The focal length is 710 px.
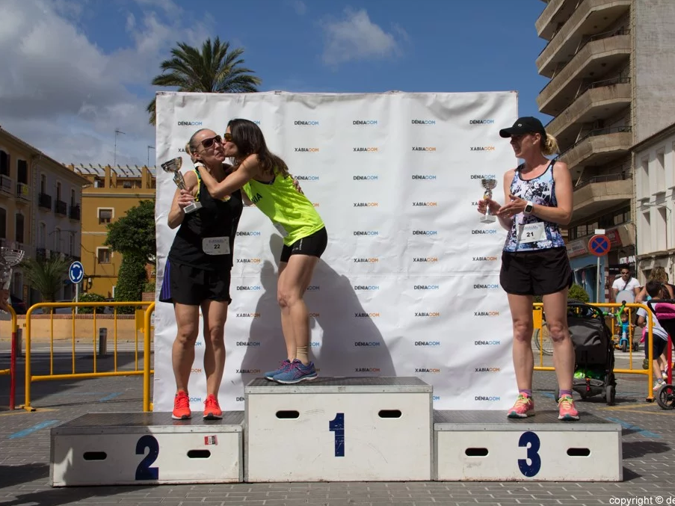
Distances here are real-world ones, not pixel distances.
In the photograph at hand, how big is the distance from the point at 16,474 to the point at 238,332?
2018mm

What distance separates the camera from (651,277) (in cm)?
1054

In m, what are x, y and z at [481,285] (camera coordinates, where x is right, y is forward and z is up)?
(1.27, 6.24, -0.29)

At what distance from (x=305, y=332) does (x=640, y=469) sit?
254 centimetres

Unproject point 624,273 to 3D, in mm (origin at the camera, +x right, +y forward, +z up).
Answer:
(6574, 16257, -462)

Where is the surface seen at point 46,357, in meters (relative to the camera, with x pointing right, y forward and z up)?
(-4.48, 10.96, -1.61)

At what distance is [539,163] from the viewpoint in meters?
5.27

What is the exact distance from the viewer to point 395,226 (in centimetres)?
626

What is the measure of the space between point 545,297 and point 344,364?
1948mm

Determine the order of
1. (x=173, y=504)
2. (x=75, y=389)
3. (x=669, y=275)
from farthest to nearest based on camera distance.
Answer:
1. (x=669, y=275)
2. (x=75, y=389)
3. (x=173, y=504)

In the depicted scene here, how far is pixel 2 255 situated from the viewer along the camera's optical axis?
4.54 metres

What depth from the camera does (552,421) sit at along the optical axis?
15.3 feet

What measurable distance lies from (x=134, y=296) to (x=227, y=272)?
31.0 m

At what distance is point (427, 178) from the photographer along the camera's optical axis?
20.7 ft

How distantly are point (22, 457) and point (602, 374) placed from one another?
21.3 ft

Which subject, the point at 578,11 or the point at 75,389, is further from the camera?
the point at 578,11

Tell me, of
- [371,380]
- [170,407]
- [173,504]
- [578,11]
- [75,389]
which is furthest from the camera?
[578,11]

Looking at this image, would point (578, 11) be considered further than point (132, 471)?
Yes

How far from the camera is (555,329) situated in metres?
5.05

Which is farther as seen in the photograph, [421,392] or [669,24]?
[669,24]

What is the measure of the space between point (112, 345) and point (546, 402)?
7.67 meters

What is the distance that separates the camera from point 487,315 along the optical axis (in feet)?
20.5

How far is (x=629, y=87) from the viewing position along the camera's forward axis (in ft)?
132
